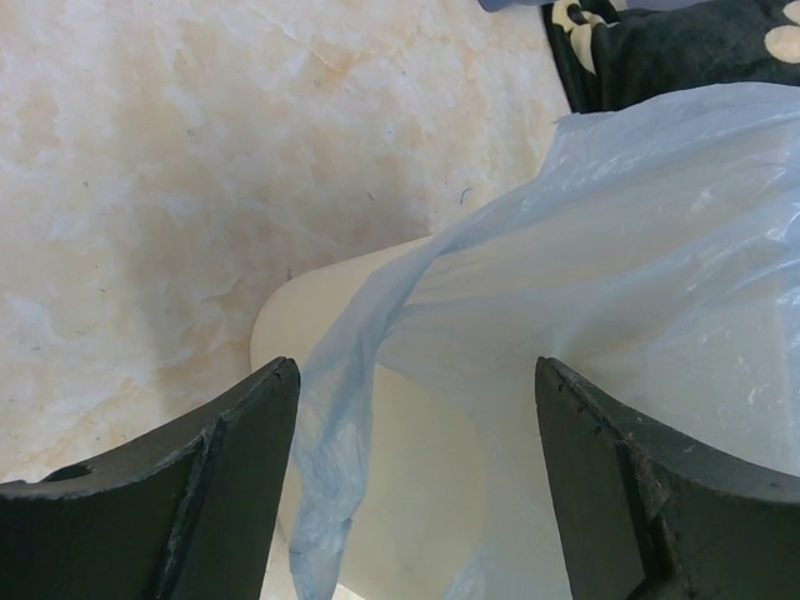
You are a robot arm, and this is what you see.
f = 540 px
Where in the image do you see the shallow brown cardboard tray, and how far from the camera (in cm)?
Shallow brown cardboard tray not found.
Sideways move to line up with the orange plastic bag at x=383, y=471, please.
Can't see any orange plastic bag.
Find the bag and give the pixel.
x=676, y=300
